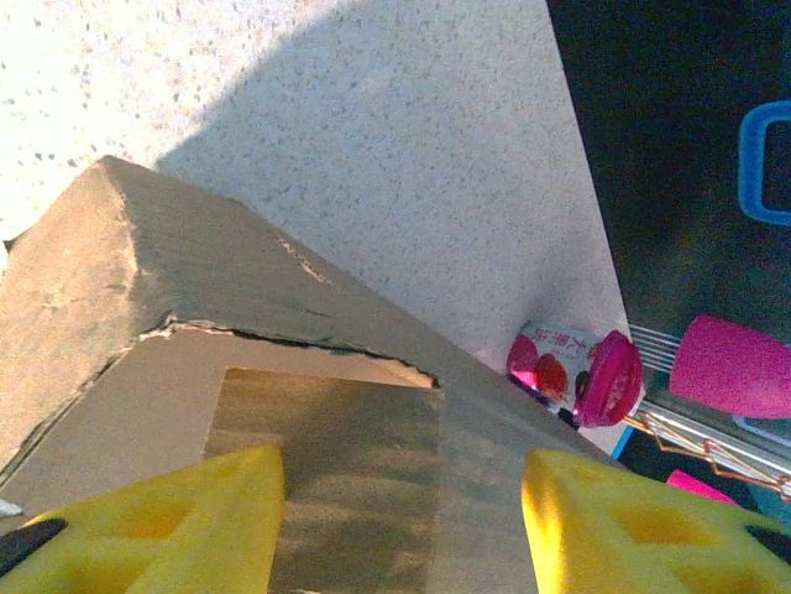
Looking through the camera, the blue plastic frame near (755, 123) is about 380 mm away.
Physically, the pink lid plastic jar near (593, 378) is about 128 mm in length.
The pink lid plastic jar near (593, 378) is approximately 77 mm in width.
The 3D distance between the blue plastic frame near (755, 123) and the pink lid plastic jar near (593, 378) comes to 245 mm.
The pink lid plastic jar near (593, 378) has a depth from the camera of 439 mm.
